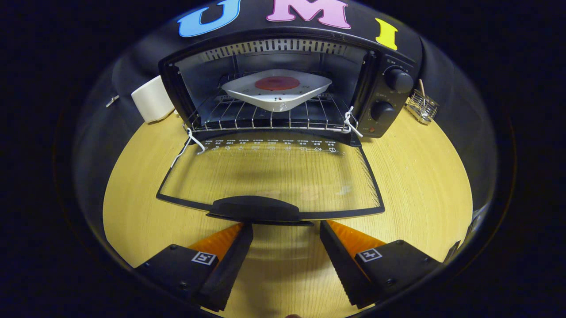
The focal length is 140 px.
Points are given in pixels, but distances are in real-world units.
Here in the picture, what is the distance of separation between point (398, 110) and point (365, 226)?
18.4cm

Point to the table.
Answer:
(415, 185)

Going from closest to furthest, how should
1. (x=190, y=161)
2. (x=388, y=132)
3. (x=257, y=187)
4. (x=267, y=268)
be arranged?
(x=267, y=268) < (x=257, y=187) < (x=190, y=161) < (x=388, y=132)

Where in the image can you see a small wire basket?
(422,106)

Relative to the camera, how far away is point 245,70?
246mm

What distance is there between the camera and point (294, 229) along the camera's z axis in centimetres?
14.1

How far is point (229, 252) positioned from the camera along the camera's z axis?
0.08m

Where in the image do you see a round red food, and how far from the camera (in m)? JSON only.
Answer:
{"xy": [277, 83], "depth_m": 0.202}

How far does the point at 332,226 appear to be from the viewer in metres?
0.12

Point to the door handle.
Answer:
(258, 210)

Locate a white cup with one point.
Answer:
[152, 99]

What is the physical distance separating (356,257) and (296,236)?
0.265 ft

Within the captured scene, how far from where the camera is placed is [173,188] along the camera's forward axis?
165 millimetres

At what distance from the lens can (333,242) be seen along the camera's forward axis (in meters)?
0.10

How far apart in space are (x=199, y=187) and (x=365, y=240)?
0.664 ft

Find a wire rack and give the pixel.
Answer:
(265, 117)

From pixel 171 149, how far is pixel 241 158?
17.2 centimetres

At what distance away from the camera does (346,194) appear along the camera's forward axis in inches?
6.45

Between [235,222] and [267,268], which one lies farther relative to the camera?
[235,222]

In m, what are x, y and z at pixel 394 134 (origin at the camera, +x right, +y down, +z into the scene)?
(0.241, -0.079, 0.253)

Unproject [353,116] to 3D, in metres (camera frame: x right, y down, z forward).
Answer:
(0.093, -0.077, 0.176)

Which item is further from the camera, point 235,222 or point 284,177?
point 284,177

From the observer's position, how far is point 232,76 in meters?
0.24
